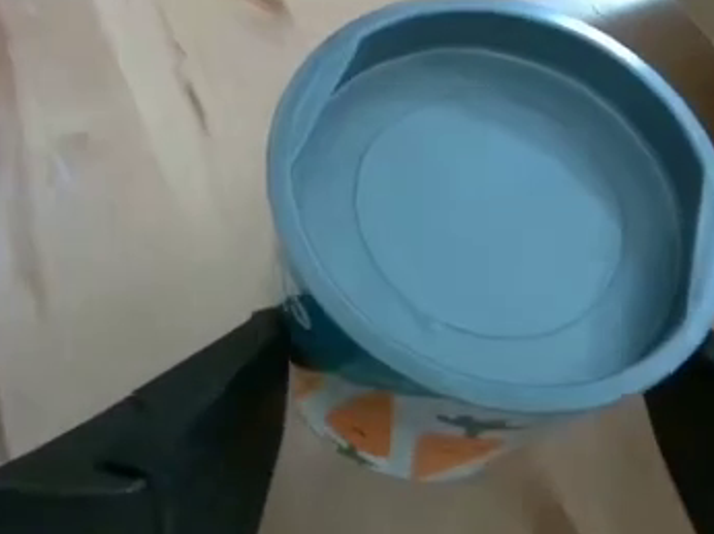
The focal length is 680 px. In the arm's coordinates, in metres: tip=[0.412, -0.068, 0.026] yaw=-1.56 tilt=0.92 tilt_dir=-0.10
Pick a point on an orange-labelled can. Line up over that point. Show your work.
Orange-labelled can: at (496, 258)
Where the gripper would land: (482, 352)
Gap right in the picture ≈ -0.004 m
Gap up in the picture ≈ 0.002 m
Picture right, in the arm's axes = (cos(yaw), sin(yaw)) = (cos(-1.56), sin(-1.56)) = (0.011, -1.000)
Picture up, in the arm's axes = (-sin(yaw), cos(yaw)) = (1.000, 0.011)
Move = gap right × picture right + gap up × picture up = -0.004 × (0.011, -1.000) + 0.002 × (1.000, 0.011) = (0.002, 0.004) m
New position = tip + move = (0.412, -0.068) + (0.002, 0.004) = (0.414, -0.064) m
Length of the move = √(0.002² + 0.004²) = 0.004 m
Already lined up (within 0.02 m)? 0.004 < 0.02, so yes
